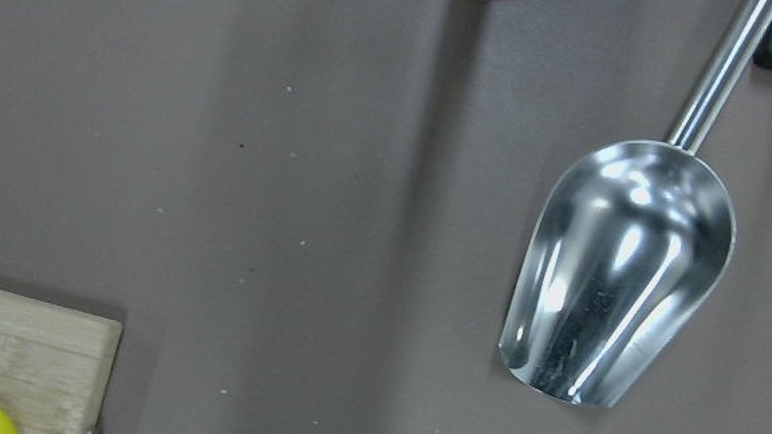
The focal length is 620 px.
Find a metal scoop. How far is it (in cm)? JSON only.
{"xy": [633, 240], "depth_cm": 32.4}
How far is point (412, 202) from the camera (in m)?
0.36
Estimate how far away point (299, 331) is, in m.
0.36
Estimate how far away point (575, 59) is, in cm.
36.4
